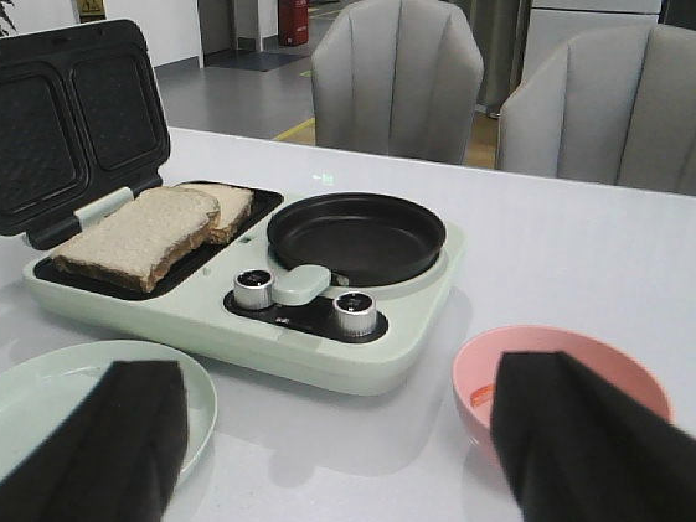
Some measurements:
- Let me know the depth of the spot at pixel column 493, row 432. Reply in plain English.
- That's 106 millimeters.
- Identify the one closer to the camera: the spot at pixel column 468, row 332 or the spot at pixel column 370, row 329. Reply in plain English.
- The spot at pixel column 370, row 329, it seems.
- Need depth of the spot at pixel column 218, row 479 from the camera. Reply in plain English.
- I'd say 404 millimeters.
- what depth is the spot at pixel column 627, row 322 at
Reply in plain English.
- Roughly 574 millimeters from the viewpoint.
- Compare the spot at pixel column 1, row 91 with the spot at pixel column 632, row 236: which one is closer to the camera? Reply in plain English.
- The spot at pixel column 1, row 91, by the look of it.
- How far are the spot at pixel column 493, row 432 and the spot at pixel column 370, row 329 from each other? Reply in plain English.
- I get 340 millimeters.
